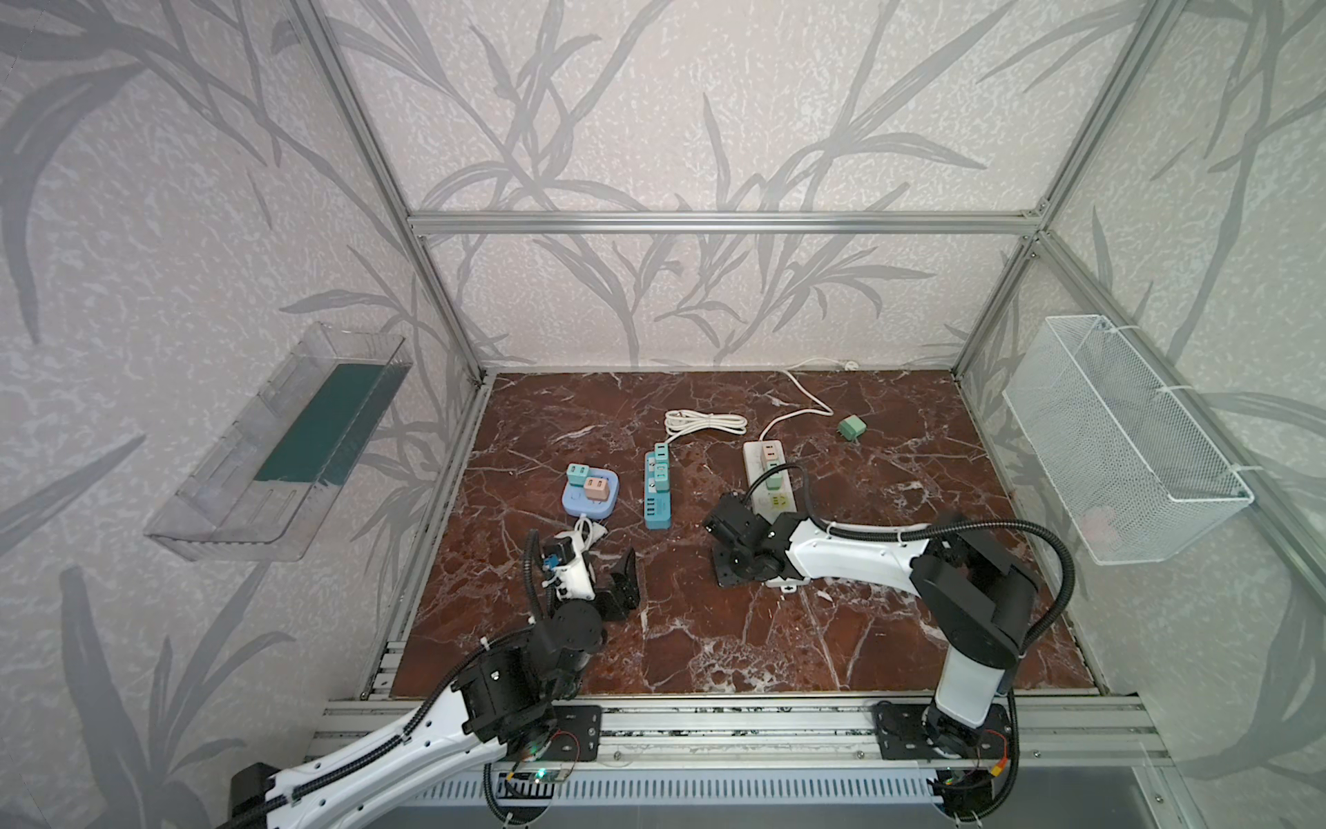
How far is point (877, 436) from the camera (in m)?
1.13
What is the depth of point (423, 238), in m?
0.99
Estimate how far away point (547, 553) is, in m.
0.65
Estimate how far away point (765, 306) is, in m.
1.16
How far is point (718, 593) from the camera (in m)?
0.90
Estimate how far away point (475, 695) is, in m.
0.57
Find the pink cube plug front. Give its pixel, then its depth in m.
(596, 488), 0.948 m
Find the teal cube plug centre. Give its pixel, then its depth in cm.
(577, 473), 97.3 cm
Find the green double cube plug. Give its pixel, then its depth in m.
(851, 427), 1.107 m
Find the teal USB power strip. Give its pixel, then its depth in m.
(657, 464), 0.986 m
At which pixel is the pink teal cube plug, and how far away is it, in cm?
(771, 450), 100.3 cm
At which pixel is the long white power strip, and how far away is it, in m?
(769, 486), 0.997 m
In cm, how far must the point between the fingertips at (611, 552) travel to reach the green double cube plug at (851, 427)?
59.8
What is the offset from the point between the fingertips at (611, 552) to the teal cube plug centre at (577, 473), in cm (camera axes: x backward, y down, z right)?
-18.9, -10.0, -9.8
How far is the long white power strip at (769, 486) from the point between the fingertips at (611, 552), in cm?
35.4
